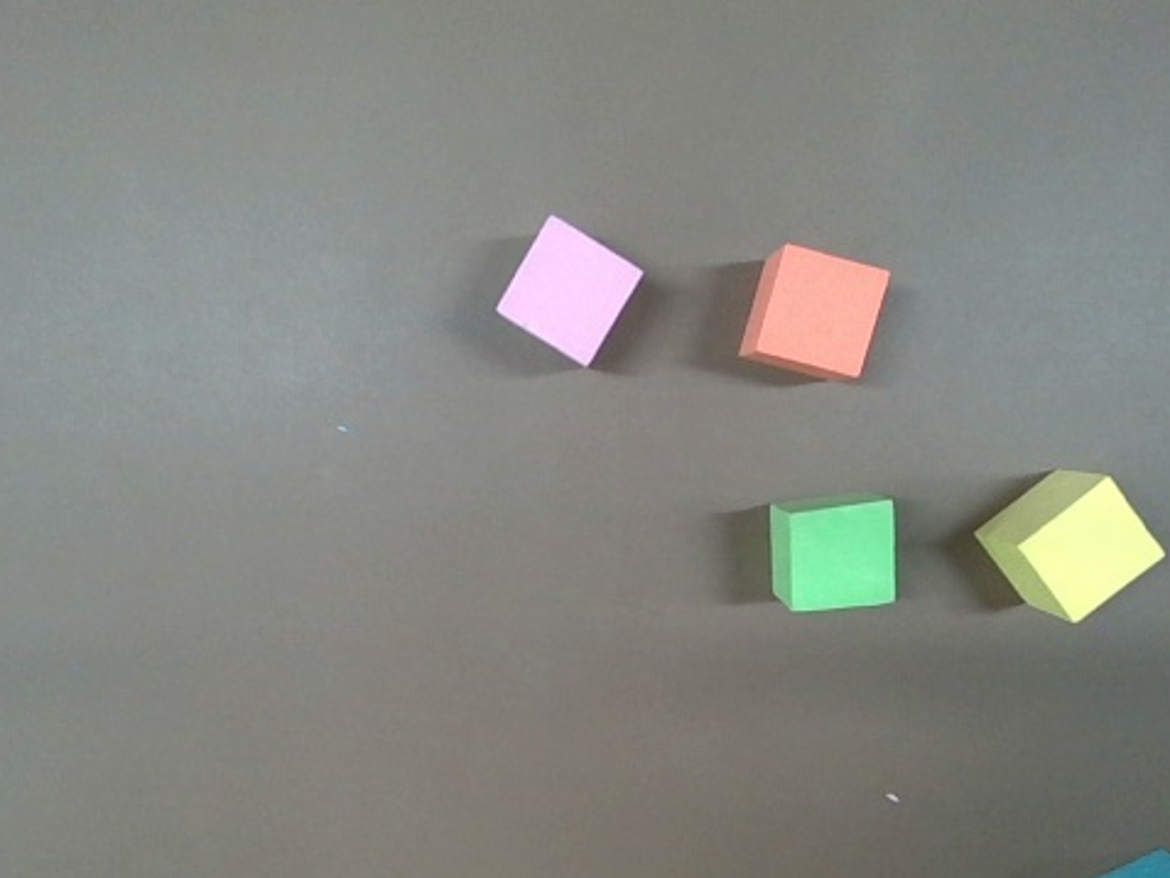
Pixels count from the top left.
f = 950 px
Prompt: Which of the green block at (835,545) or the yellow block at (1068,545) would a right-to-left scan of the image pass over first?
Response: The yellow block

Prompt: Cutting the print down the middle and keeping only the right piece, would you still have most of the yellow block at (1068,545)?
Response: Yes

Prompt: If you convert top-origin pixel y to y-up coordinates using y' = height - y, which has the smaller y', the green block at (835,545) or the orange block at (818,300)?
Response: The green block

